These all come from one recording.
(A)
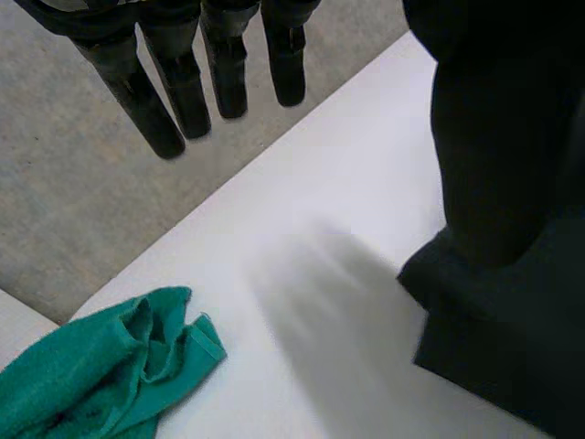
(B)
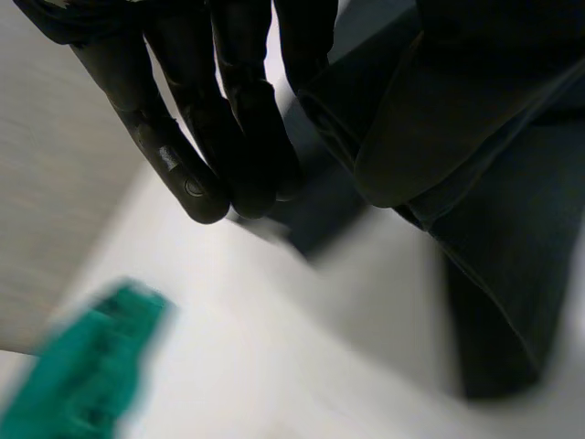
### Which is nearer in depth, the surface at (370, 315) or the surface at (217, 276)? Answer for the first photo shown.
the surface at (370, 315)

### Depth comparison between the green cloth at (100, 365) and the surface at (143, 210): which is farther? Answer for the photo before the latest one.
the surface at (143, 210)

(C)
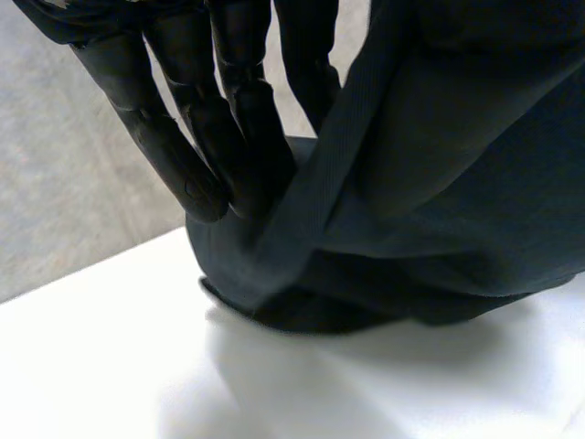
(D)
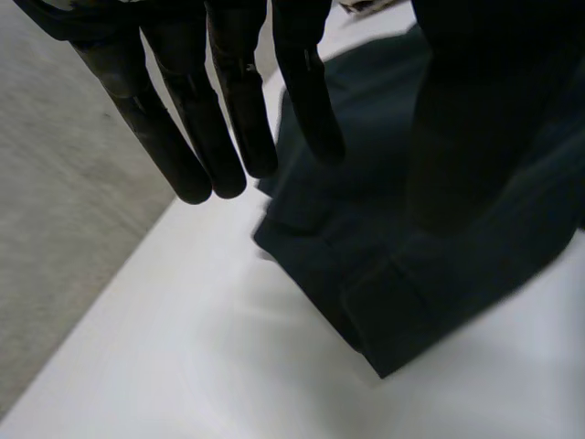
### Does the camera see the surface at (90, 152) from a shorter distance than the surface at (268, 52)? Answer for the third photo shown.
yes

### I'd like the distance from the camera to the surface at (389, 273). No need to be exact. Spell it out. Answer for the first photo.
twenty-five centimetres

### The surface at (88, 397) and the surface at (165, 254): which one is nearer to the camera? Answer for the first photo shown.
the surface at (88, 397)

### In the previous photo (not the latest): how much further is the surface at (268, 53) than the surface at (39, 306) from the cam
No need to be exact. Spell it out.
twenty-one centimetres

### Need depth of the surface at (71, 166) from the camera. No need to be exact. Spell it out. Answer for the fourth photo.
forty-eight centimetres

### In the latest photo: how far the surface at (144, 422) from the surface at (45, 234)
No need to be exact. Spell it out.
thirty-two centimetres

